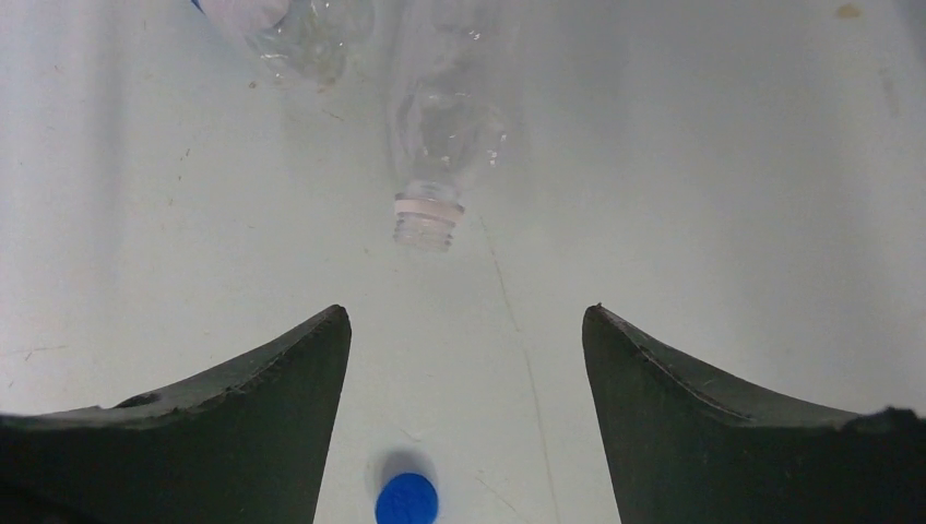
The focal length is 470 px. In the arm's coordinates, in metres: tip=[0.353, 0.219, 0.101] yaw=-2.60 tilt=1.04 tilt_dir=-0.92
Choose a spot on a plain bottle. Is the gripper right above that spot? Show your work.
Plain bottle: pixel (446, 121)
Spot straight below the gripper: (501, 324)
Offset right in the image: about -0.028 m
Offset up in the image: about 0.111 m
Image right, in the arm's axes = (cos(yaw), sin(yaw)) = (cos(-2.60), sin(-2.60)) = (-0.857, -0.516)
Image up, in the arm's axes = (-sin(yaw), cos(yaw)) = (0.516, -0.857)
Move = offset right * image right + offset up * image up = -0.028 * (-0.857, -0.516) + 0.111 * (0.516, -0.857) = (0.081, -0.081) m
New position = tip + move = (0.353, 0.219) + (0.081, -0.081) = (0.434, 0.138) m
Length of the move = sqrt(0.081^2 + (-0.081)^2) = 0.115 m
Lined up (within 0.02 m)? 0.115 >= 0.02, so no
